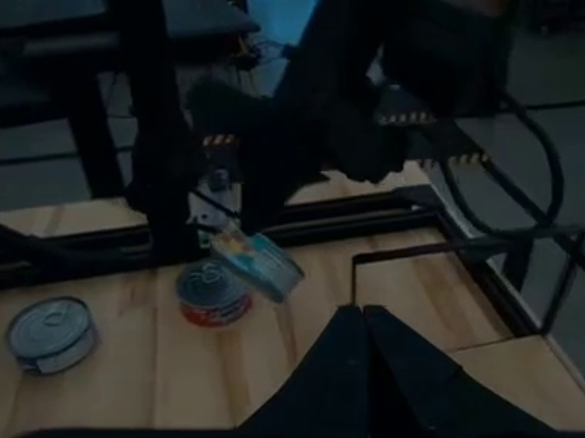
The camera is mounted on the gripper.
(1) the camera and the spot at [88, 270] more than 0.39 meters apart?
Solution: Yes
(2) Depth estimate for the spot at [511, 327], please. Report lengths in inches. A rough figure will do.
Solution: Roughly 21 inches
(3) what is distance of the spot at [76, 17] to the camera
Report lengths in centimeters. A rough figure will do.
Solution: Roughly 101 centimeters
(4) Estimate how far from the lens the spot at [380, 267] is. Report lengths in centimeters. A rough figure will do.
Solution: Roughly 64 centimeters
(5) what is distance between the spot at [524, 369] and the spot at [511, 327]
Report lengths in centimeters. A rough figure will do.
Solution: Roughly 10 centimeters
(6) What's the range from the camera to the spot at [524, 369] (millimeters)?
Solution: Roughly 449 millimeters
